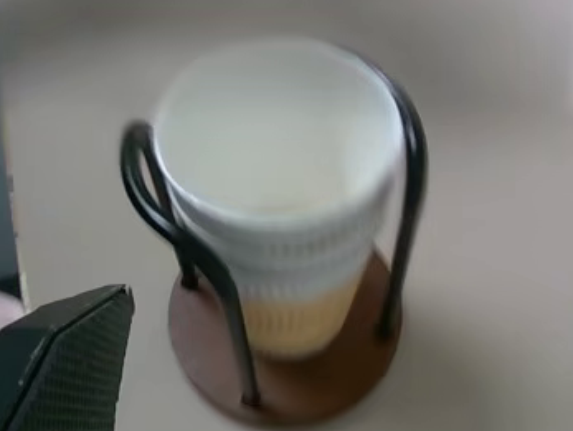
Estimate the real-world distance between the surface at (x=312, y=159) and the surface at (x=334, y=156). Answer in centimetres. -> 0.6 centimeters
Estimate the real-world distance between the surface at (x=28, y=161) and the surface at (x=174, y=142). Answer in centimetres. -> 16.9 centimeters
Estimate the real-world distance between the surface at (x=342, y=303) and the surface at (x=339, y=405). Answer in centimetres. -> 4.6 centimeters
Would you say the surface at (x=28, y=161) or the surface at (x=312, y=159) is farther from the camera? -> the surface at (x=28, y=161)
